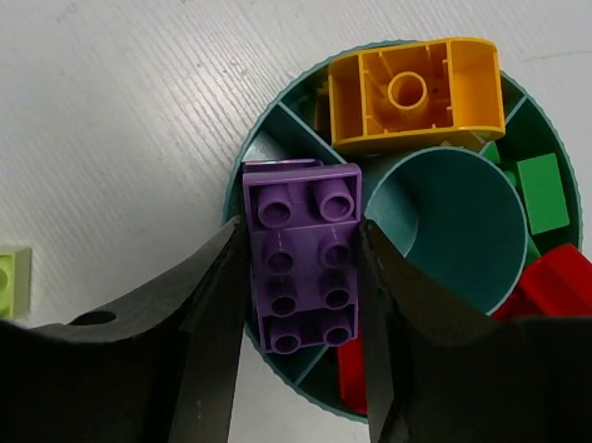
Q: If I add a logo on one half, which half keeps it off the green brick at pixel (538, 173), right or left?
A: left
Q: Suppose you stand behind the camera facing the same way. Which shoulder, right or left, is the green brick at pixel (538, 173) farther from?
A: left
